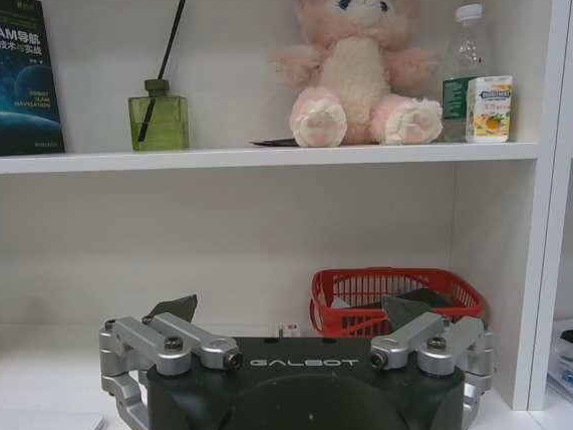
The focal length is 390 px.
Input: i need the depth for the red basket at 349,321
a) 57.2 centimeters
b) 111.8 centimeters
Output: a)
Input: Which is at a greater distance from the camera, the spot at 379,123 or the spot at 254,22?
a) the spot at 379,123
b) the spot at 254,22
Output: b)
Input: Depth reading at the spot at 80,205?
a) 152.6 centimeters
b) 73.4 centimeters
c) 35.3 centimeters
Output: b)
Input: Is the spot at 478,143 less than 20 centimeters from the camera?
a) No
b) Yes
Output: a)
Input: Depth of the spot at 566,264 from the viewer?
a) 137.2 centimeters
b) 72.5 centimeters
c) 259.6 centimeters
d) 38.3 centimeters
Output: b)
